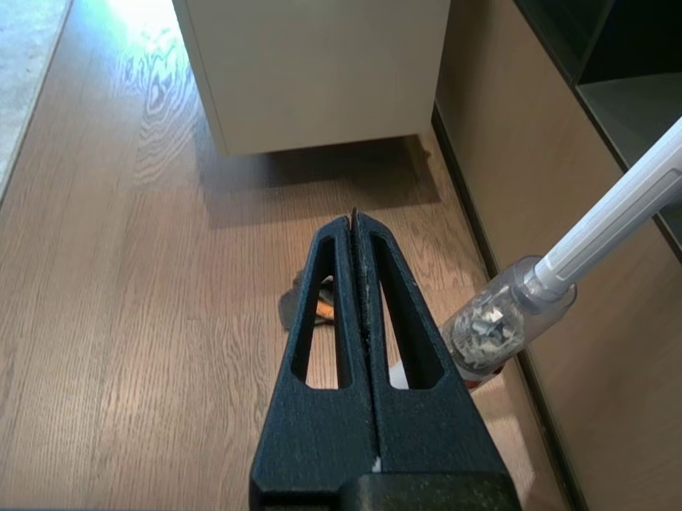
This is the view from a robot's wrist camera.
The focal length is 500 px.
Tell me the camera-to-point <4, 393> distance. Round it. 72 centimetres
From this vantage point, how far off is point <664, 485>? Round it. 45 centimetres
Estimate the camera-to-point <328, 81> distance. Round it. 76 centimetres
